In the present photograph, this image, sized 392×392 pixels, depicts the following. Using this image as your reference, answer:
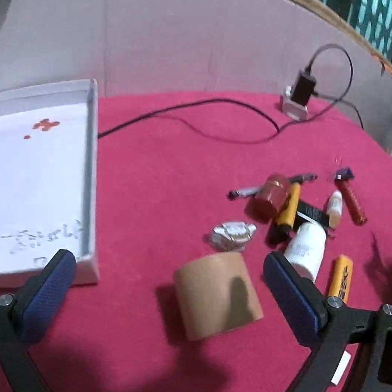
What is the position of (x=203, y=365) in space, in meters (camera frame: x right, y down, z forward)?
(0.010, 0.119, 0.127)

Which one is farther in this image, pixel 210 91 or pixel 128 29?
pixel 210 91

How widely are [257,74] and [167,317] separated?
1.609ft

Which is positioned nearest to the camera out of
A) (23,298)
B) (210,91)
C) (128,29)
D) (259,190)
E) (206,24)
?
(23,298)

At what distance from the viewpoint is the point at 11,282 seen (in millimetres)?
110

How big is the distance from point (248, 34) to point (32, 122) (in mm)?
423

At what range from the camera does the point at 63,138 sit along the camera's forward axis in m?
0.245

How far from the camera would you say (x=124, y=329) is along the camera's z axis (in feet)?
0.441

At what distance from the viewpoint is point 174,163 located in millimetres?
259

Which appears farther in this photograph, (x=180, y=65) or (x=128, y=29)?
(x=180, y=65)

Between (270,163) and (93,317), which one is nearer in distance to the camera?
(93,317)

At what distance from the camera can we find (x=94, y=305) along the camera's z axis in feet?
0.460

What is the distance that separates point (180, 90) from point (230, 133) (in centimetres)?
15.2

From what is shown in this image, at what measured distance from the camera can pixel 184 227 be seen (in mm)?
205

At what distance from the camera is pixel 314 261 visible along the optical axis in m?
0.160

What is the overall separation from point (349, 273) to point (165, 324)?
18.5 cm

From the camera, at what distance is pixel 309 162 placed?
1.062 ft

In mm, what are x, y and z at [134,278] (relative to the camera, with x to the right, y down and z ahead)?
(-46, 64, 163)

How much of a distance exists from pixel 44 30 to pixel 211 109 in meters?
0.309

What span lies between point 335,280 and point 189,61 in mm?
401

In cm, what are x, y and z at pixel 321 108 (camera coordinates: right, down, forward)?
(35.6, -23.8, 53.3)

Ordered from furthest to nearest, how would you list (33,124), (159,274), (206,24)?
(206,24)
(33,124)
(159,274)

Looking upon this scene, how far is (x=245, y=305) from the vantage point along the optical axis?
0.120 m
